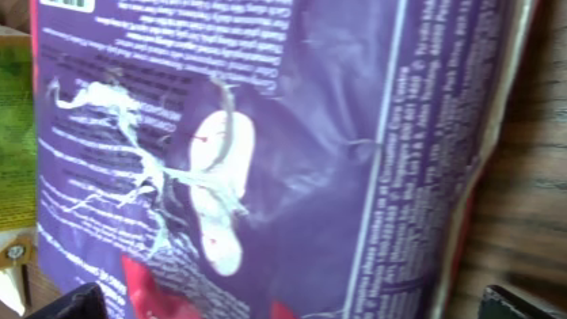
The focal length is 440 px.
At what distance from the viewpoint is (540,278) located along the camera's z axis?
0.102m

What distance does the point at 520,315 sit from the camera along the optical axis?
78mm

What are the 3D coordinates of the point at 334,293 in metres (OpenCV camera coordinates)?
(0.008, 0.022, 0.073)

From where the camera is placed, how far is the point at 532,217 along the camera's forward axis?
0.101 m

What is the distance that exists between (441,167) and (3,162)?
0.836ft

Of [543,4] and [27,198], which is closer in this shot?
[543,4]

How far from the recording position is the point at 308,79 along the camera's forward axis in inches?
2.65

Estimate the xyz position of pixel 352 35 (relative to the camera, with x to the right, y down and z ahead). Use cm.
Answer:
(1.0, -1.8, 6.4)

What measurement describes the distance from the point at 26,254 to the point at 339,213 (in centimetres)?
25.8

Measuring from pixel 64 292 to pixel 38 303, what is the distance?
217 mm

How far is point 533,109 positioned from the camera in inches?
3.82

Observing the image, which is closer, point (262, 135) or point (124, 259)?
point (262, 135)

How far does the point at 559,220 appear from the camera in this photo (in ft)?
0.318

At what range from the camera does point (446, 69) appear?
63 millimetres

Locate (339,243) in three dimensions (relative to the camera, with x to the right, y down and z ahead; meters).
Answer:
(0.009, 0.013, 0.070)

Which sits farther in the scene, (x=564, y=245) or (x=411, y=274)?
(x=564, y=245)

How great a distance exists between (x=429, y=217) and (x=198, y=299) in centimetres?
4.9

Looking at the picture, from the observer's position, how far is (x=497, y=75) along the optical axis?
6.8 centimetres

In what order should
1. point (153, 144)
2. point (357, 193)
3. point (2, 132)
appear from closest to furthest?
point (357, 193) < point (153, 144) < point (2, 132)

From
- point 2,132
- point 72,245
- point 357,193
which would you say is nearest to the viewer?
point 357,193

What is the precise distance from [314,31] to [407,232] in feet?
0.113

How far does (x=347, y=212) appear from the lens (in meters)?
0.069
